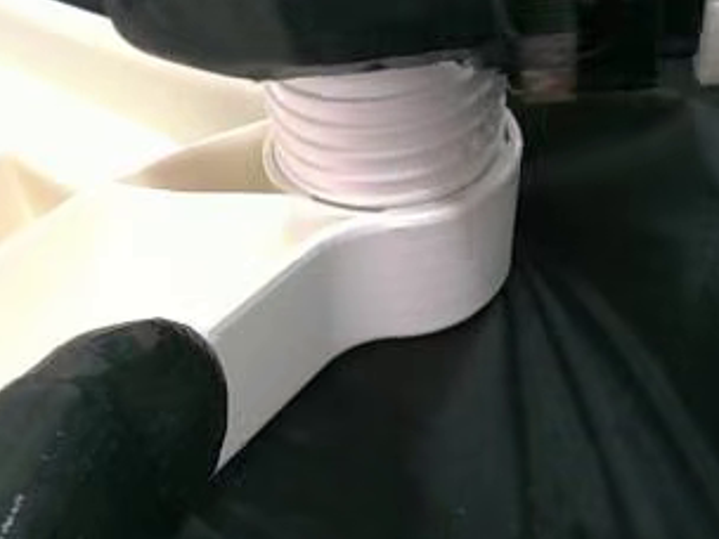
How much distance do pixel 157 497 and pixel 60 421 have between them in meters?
0.012

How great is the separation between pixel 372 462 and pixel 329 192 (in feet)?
0.173

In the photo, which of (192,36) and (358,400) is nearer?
(192,36)

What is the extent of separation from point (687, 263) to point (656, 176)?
0.033 m

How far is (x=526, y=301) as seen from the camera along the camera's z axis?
0.704 feet

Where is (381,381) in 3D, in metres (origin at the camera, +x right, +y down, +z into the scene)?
(0.005, 0.024, 0.201)

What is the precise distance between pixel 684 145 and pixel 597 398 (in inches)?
3.56

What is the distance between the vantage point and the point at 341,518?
0.175 metres

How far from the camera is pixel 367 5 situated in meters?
0.135

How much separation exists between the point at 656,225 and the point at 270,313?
100mm

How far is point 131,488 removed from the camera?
0.076 m

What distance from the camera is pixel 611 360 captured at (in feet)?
0.647

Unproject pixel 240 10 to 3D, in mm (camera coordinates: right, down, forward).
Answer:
(-17, -37, 141)

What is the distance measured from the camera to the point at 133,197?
0.201m

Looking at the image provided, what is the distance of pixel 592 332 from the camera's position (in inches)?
8.05

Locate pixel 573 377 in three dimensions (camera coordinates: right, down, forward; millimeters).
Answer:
(44, 22, 195)

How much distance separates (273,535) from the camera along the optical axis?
17.3cm

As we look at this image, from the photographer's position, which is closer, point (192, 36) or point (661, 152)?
point (192, 36)

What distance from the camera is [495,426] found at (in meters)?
0.188

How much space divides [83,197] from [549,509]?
0.112 meters
